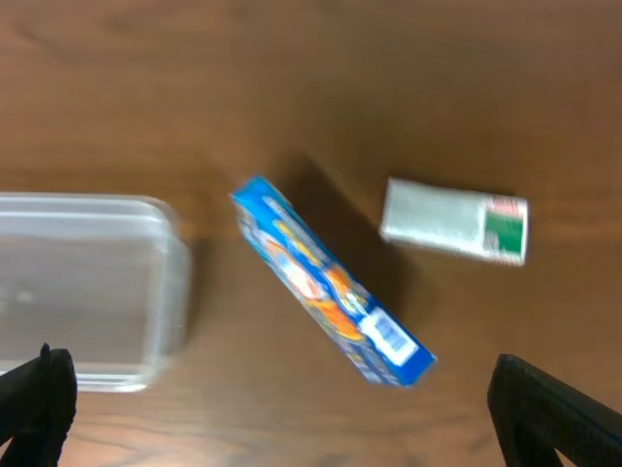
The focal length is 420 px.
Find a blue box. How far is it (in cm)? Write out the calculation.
Position in the image: (386, 354)
Edge pixels: (235, 192), (414, 382)
Span in the image = √((414 − 235)² + (382 − 192)²) = 261 px
Real span ≈ 16.8 cm
Depth = focal length × real span / span in the image = 420 × 16.8 / 261 = 27.0 cm
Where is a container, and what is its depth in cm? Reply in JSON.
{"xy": [9, 271], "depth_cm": 39.2}
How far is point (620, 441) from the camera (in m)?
0.060
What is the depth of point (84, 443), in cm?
35.2
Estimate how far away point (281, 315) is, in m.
0.369
